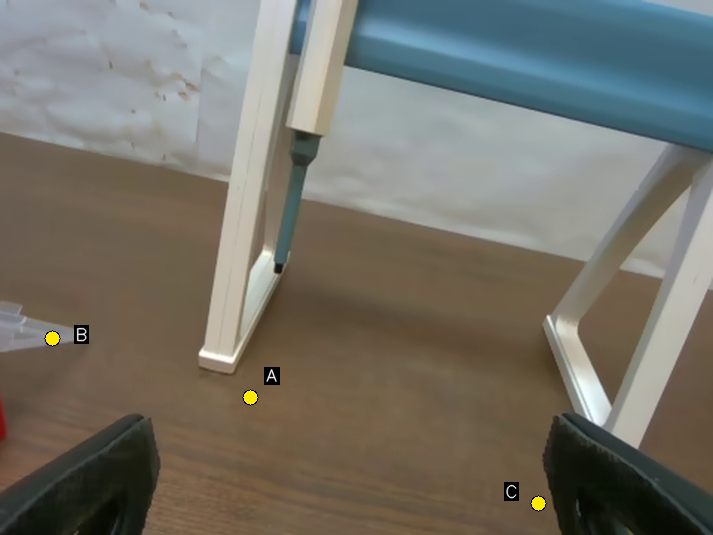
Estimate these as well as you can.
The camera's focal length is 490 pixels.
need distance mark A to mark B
They're about 0.143m apart.
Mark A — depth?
Mark A sits about 0.326m away.
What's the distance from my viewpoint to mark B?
The depth is 0.329m.
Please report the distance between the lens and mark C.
0.301m.
